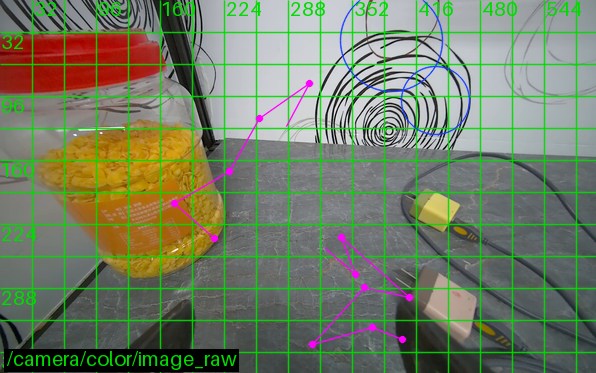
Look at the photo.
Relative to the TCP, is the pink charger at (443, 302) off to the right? Yes.
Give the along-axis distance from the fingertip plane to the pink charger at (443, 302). About 5.6 cm.
